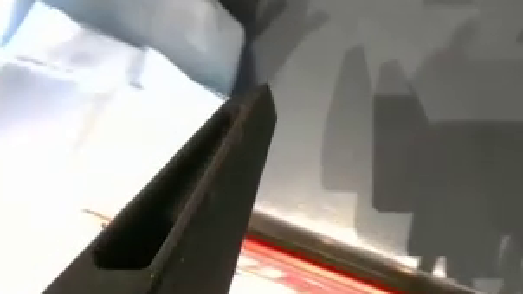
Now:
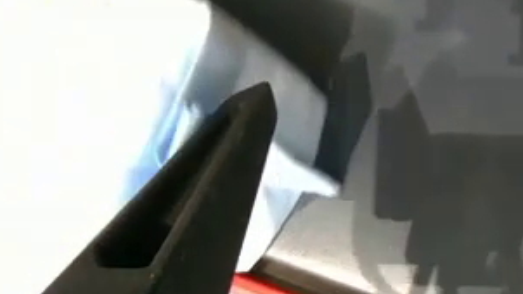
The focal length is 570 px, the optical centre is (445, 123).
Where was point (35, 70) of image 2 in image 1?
out of view
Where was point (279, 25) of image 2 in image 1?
out of view
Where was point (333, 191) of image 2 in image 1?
hidden
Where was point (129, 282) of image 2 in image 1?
on the gripper
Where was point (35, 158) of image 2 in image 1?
out of view
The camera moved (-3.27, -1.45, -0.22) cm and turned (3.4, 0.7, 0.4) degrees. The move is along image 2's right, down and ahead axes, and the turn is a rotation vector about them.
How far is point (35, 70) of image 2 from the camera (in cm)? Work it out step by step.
Same point in image 1: out of view, so can't triangulate
Depth by eye ≈ 11.0 cm
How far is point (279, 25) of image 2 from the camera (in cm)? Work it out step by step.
Same point in image 1: out of view, so can't triangulate
Depth by eye ≈ 21.4 cm
